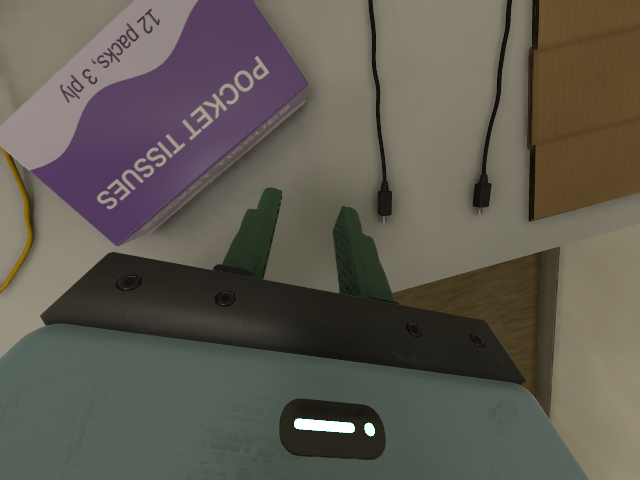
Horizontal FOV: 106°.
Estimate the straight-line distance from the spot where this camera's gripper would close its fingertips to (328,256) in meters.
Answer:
0.145

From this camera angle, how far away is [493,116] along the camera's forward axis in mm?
267

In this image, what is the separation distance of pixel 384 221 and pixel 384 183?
4.3 cm

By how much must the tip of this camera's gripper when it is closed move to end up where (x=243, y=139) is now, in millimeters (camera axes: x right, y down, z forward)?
(-55, -64, 44)

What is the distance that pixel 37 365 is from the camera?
3.8 cm

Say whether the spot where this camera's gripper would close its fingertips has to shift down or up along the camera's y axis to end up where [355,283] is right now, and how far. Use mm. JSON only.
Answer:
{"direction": "down", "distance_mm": 36}

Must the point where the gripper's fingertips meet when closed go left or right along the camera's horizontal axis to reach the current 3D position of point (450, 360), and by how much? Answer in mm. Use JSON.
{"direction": "right", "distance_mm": 40}

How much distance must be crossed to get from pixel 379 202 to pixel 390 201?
0.012 m

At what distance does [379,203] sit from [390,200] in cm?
1.2

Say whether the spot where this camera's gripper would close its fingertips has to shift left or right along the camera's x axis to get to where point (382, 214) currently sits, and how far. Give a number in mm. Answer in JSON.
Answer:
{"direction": "right", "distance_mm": 77}

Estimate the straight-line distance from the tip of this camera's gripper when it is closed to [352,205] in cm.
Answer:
13.5

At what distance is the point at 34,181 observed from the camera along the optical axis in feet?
0.763

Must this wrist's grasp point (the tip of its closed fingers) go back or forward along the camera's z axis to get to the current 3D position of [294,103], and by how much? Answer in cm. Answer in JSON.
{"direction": "forward", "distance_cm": 6.1}

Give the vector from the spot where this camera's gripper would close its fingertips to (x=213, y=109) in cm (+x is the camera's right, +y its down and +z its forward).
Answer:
(-7.6, -8.3, 3.5)

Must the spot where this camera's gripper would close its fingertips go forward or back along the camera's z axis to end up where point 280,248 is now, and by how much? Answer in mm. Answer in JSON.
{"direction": "forward", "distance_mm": 129}

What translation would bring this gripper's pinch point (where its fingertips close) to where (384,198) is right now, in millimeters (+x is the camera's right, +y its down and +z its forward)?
(78, -28, 115)

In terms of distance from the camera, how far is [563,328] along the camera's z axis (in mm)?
1225

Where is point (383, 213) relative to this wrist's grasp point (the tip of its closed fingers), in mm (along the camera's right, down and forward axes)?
(78, -12, 119)

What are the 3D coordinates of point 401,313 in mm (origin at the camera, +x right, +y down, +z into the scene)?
(24, 21, 70)

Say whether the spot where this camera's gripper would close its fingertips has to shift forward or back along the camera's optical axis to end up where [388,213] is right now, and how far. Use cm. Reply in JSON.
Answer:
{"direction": "forward", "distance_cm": 12.0}
